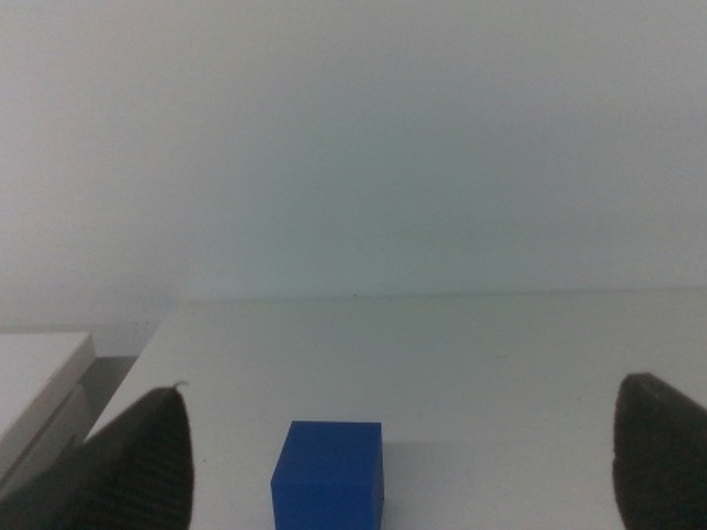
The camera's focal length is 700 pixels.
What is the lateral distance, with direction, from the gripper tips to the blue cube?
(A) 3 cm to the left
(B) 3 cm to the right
A
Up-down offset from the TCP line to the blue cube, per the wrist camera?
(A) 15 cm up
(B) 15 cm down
B
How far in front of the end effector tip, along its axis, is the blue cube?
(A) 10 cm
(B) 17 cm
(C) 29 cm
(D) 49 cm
B
